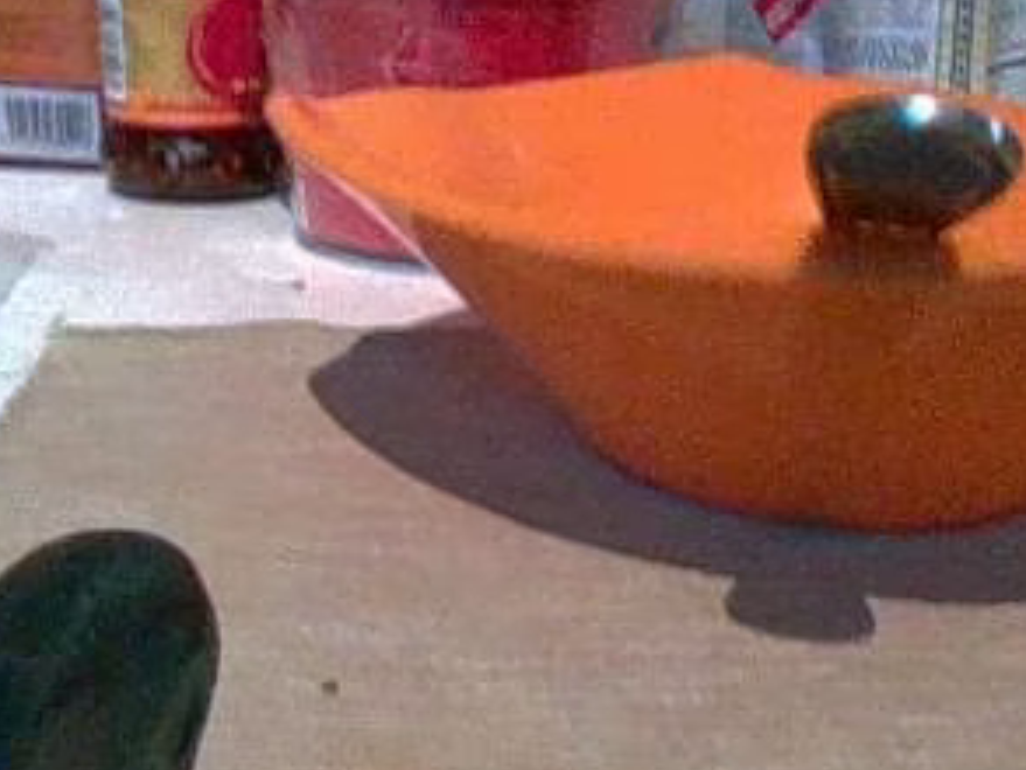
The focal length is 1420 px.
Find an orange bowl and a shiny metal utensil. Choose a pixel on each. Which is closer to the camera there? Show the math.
Orange bowl: pixel (779, 365), depth ≈ 18.3 cm
Shiny metal utensil: pixel (898, 159), depth ≈ 14.0 cm
Comparison: 14.0 < 18.3
Closer to the camera: shiny metal utensil
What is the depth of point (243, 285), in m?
0.386
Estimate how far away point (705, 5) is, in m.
0.493
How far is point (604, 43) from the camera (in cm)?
38.6
